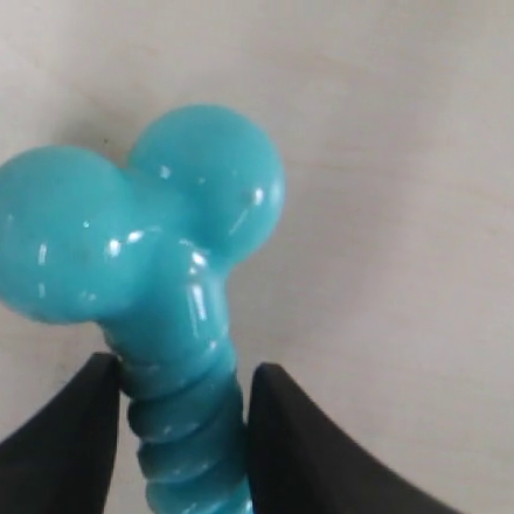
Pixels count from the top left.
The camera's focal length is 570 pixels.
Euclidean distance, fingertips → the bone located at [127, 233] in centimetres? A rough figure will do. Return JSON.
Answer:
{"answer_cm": 4}
